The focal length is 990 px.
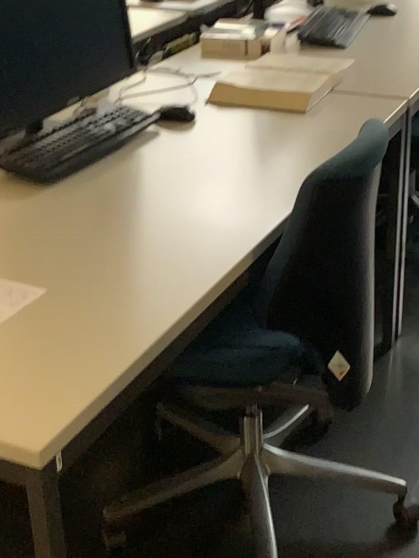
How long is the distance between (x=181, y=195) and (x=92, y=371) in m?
0.70

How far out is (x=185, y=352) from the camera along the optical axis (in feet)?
6.71

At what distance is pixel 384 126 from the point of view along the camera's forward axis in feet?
7.71

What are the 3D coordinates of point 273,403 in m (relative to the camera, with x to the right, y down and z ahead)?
(0.13, 0.25, 2.01)

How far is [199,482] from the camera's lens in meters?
2.17

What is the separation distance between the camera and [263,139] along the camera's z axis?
2353mm

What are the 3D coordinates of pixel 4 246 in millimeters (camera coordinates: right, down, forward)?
(-382, -62, 1863)

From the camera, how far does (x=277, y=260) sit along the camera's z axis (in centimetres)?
178

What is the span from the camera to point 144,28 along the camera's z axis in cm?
361

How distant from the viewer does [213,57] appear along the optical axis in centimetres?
313

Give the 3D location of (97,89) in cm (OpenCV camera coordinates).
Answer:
(-26, -45, 232)

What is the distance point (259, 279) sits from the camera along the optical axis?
181 centimetres

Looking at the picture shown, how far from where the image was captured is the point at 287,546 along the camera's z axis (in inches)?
84.7
